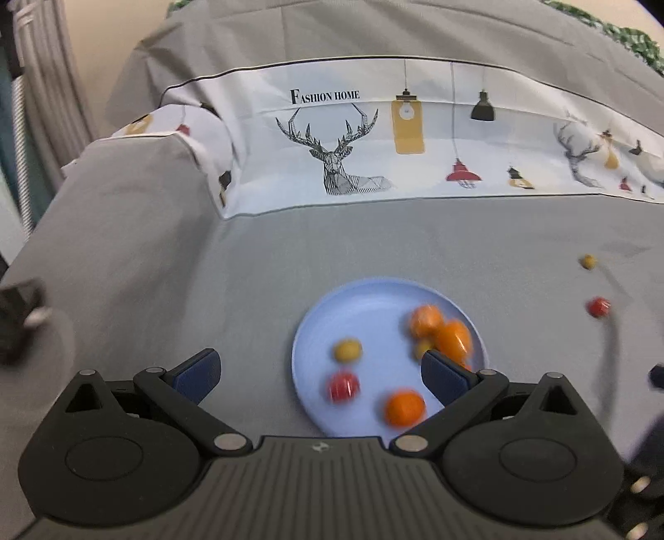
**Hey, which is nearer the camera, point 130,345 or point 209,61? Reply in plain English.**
Of point 130,345 and point 209,61, the one in front from the camera's view is point 130,345.

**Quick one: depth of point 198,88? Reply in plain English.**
Point 198,88 has a depth from the camera of 47 centimetres.

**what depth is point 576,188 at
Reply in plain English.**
The distance between the camera and point 576,188 comes out to 54 centimetres.

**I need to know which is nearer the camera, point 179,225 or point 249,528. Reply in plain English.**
In the comparison between point 179,225 and point 249,528, the closer to the camera is point 249,528.

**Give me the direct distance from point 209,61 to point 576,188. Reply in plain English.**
As the crow flies, point 209,61 to point 576,188 is 85 centimetres.

